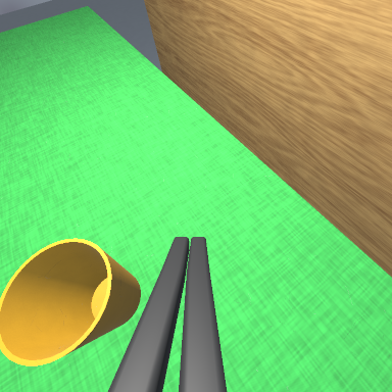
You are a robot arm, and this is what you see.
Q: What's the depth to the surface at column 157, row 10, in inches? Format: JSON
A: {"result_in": 31}
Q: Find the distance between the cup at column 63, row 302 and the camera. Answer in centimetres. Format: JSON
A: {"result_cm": 21}
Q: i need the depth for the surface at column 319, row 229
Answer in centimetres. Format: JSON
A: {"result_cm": 26}
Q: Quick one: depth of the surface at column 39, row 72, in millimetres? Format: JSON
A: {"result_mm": 544}
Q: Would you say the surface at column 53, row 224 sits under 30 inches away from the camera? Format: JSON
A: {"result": true}
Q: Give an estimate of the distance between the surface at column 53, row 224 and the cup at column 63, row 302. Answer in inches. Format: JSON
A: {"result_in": 6}
